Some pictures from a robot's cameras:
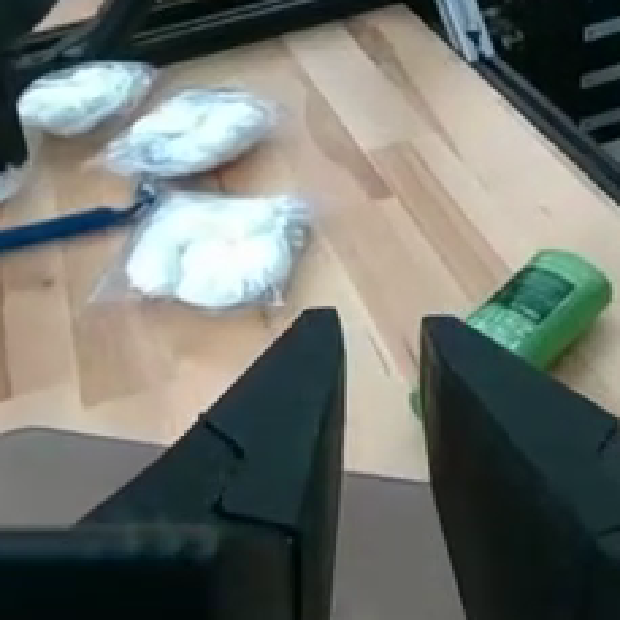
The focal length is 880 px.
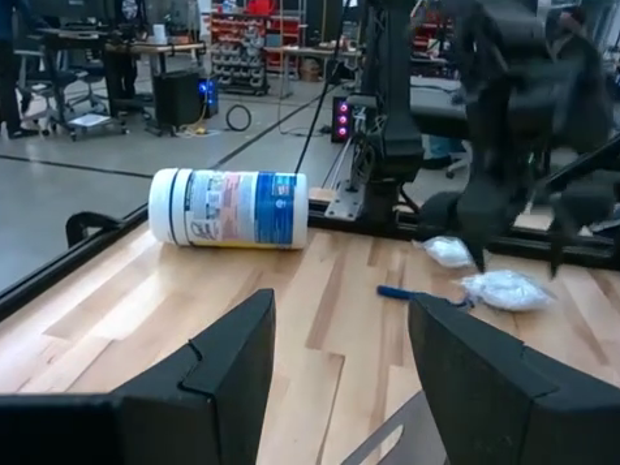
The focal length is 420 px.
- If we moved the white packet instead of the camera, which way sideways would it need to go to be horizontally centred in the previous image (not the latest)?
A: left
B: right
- B
